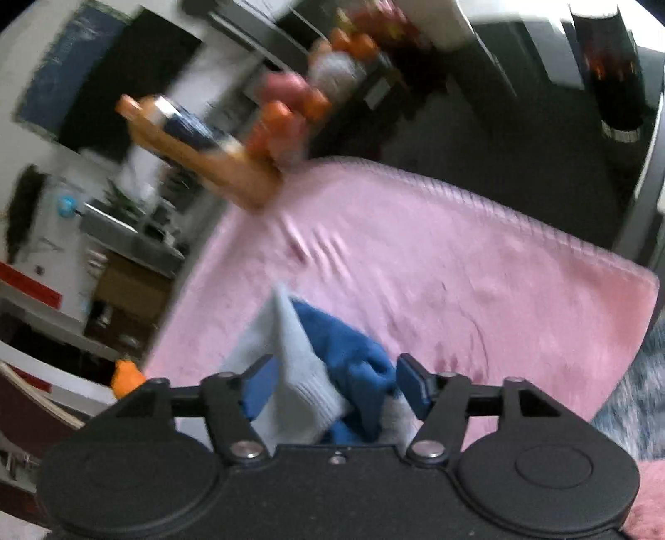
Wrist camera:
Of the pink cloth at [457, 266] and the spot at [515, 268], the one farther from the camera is the pink cloth at [457, 266].
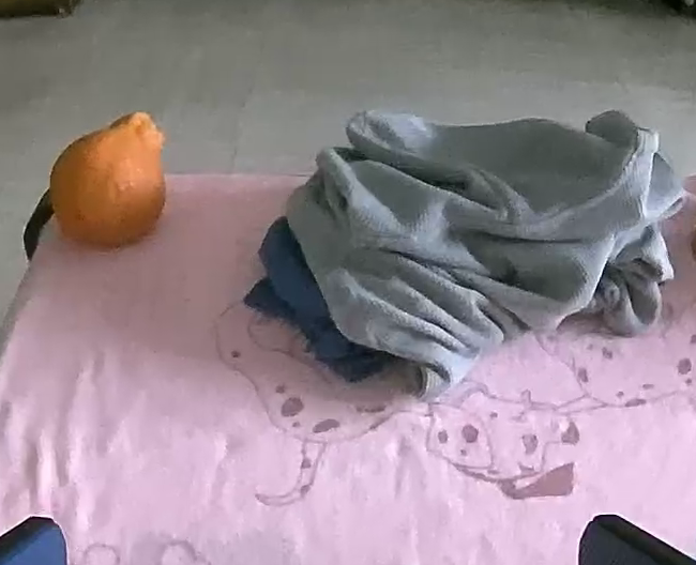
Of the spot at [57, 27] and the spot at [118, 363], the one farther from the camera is the spot at [57, 27].
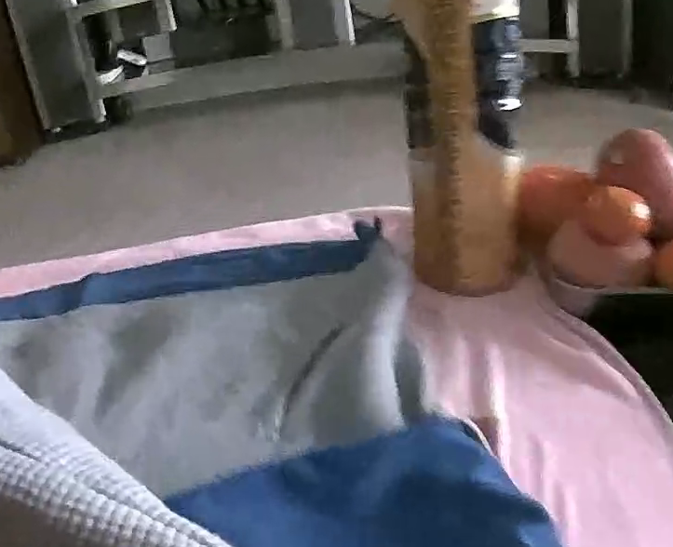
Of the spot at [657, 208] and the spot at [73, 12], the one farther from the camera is the spot at [73, 12].
